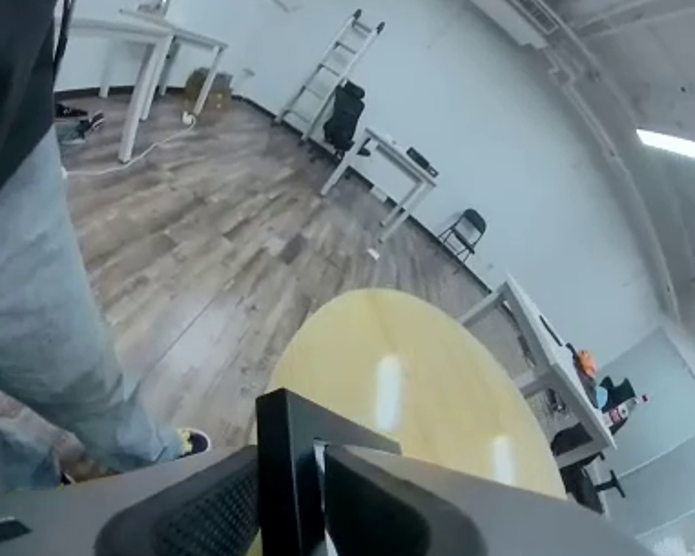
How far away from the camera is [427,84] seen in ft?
11.405

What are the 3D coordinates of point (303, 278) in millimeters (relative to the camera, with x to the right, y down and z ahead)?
(-251, -2, 1584)

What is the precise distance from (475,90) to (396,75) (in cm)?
107.0

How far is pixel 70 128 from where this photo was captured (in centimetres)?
99.6

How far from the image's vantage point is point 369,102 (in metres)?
3.709

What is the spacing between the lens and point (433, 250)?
13.603 ft

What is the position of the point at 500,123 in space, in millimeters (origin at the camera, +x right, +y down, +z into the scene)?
(2178, -2166, 3535)

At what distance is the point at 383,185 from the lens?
13.529ft

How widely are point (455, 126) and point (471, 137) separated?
274 millimetres

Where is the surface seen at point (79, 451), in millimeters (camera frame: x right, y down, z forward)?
(-700, 454, 431)

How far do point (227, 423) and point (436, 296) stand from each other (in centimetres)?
251.4

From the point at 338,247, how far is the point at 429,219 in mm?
2679

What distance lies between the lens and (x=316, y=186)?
2.784m

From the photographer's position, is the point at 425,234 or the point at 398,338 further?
the point at 425,234

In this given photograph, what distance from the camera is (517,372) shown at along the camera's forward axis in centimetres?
306.3

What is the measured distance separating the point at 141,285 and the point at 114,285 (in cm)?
10.5

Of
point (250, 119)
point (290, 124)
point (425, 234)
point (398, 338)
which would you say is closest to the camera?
point (398, 338)

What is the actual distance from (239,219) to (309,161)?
202.7cm

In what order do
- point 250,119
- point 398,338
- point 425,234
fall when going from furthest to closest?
point 425,234
point 250,119
point 398,338

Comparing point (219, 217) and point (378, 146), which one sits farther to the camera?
point (378, 146)

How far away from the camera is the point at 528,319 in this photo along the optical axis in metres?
0.979

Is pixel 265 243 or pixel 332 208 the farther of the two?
pixel 332 208

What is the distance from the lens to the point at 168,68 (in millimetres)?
2075
